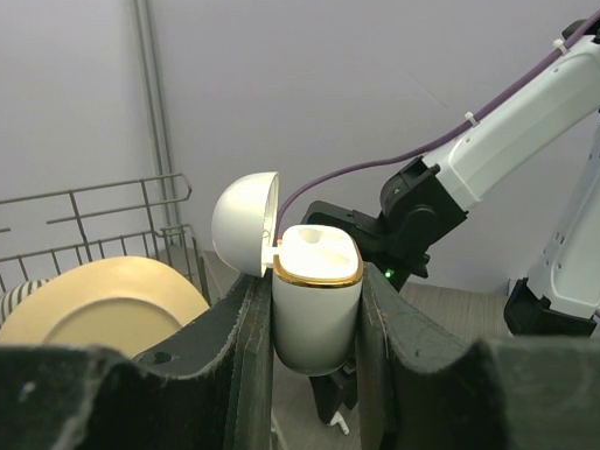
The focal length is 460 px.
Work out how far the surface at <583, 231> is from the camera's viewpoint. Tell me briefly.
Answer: Maybe 42.2 centimetres.
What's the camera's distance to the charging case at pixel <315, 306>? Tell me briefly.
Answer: Depth: 10.7 centimetres.
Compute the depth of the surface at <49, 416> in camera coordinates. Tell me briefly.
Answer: 3.3 centimetres from the camera.
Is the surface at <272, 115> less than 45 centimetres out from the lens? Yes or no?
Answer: no
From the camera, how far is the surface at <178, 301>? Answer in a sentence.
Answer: The depth is 44.6 centimetres.
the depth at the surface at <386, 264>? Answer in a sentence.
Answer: That's 42.9 centimetres.
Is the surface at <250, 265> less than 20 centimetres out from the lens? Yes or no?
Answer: yes
